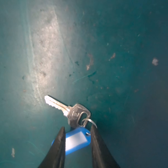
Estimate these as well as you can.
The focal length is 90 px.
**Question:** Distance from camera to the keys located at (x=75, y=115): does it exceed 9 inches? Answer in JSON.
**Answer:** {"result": false}

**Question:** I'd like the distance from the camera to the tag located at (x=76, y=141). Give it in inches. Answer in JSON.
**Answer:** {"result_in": 4.1}

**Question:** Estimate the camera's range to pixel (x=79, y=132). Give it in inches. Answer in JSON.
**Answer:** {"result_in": 4.1}

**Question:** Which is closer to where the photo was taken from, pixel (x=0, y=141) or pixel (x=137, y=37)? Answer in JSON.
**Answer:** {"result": "pixel (x=137, y=37)"}

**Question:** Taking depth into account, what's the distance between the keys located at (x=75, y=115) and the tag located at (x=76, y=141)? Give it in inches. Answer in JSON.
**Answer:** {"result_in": 1.0}

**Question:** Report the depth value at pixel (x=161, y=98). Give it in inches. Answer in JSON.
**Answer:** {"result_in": 3.9}

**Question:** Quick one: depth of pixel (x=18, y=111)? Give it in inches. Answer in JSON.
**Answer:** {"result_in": 4.3}

